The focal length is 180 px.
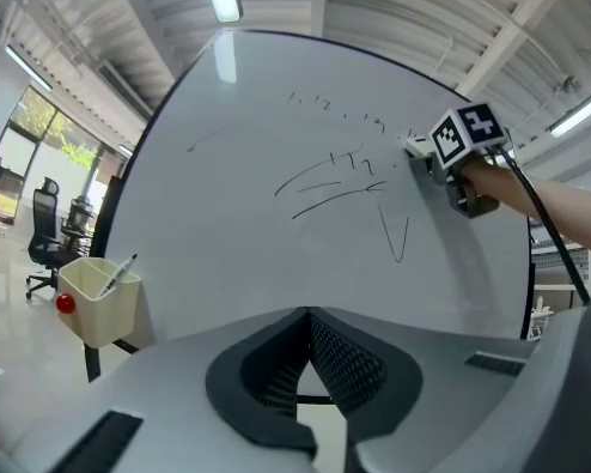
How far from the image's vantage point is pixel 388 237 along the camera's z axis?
30.8cm

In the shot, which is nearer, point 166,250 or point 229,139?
point 166,250

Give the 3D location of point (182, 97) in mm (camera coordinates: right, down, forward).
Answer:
(-275, -317, 318)

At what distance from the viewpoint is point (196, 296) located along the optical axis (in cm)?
27.6

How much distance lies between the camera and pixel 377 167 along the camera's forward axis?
1.066ft

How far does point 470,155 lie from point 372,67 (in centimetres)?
43.7

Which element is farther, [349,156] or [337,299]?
[349,156]

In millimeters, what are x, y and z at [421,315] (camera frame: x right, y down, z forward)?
(240, 159, 292)

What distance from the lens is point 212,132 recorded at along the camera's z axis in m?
0.31

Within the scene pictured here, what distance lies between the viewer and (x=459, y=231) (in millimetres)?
319

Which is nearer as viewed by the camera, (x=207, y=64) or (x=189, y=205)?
(x=189, y=205)

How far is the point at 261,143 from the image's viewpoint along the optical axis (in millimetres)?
315

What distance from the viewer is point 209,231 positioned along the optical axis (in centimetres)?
29.0

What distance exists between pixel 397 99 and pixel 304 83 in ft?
0.83

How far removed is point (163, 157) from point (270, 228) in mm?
265

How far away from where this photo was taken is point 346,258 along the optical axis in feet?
0.98

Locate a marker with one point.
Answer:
[116, 274]

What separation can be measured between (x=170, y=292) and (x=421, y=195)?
20.25 inches
